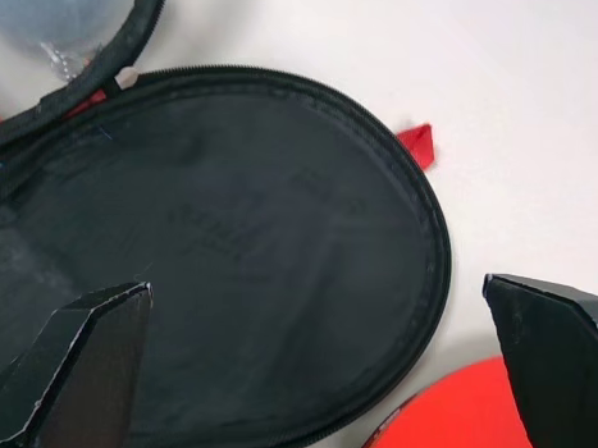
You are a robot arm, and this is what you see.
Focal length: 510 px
greater camera distance (the point at 365,373, the point at 206,35): the point at 206,35
depth at the point at 432,99: 0.28 m
viewer distance to the point at 299,279: 0.22 m
sensor-to-point at 433,205 distance: 0.25 m
